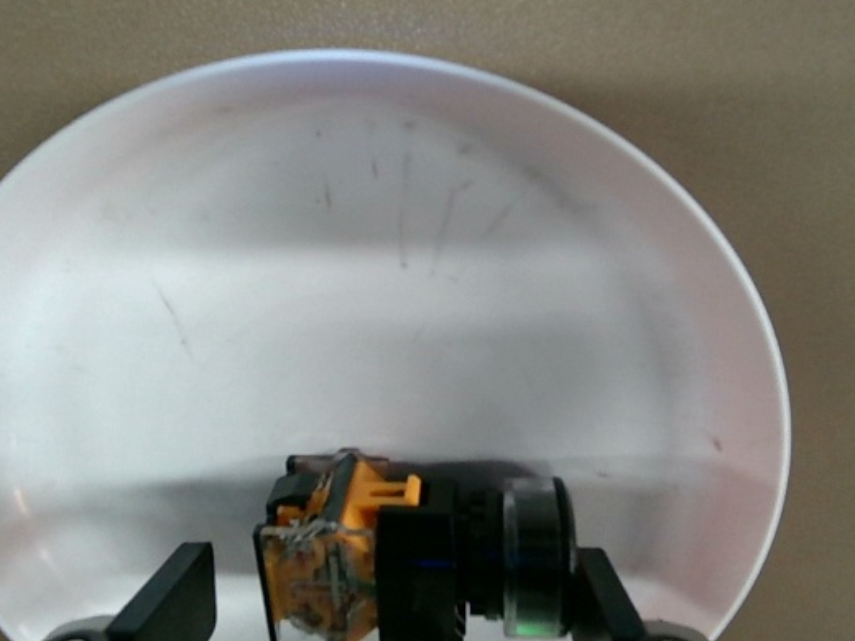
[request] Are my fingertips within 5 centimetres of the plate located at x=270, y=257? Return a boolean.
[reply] False
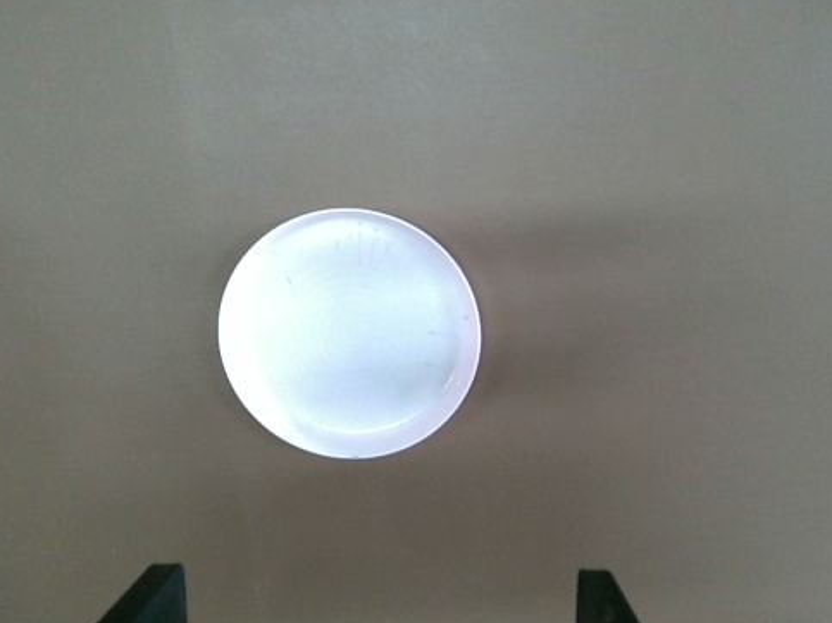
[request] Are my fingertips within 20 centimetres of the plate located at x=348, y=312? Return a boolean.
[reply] False
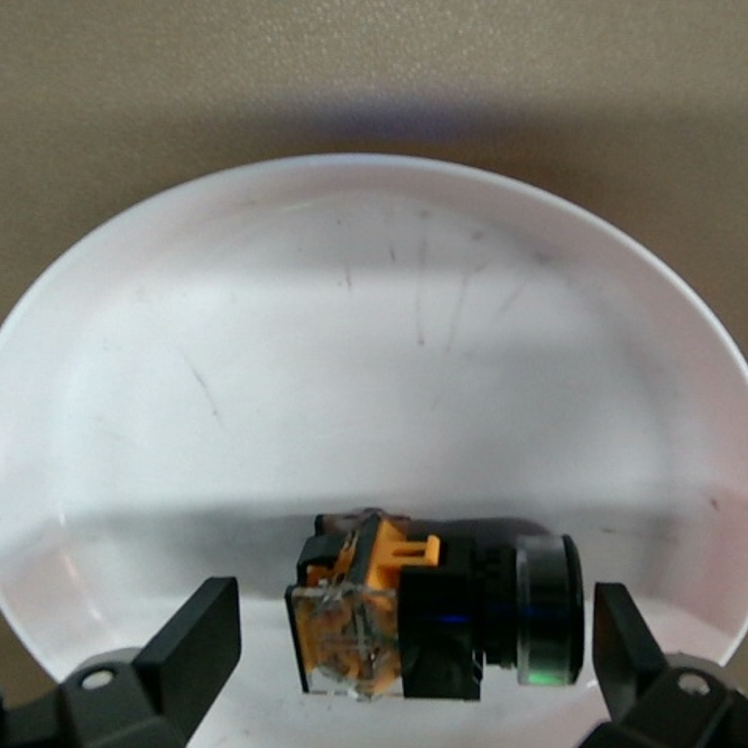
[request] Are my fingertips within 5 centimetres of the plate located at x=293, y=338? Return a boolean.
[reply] False
